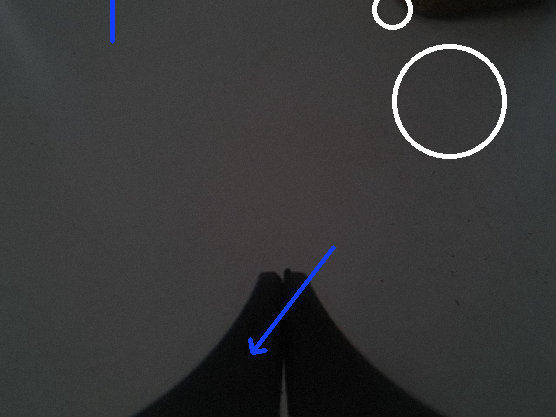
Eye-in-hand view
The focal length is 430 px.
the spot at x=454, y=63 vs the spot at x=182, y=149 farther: The spot at x=454, y=63
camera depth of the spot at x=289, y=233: 26.0 centimeters
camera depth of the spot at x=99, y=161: 31.4 centimeters
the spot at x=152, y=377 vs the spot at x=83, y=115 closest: The spot at x=152, y=377
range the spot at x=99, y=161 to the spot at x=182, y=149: 6.0 centimeters
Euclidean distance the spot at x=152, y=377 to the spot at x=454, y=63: 33.6 centimeters
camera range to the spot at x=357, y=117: 33.2 centimeters
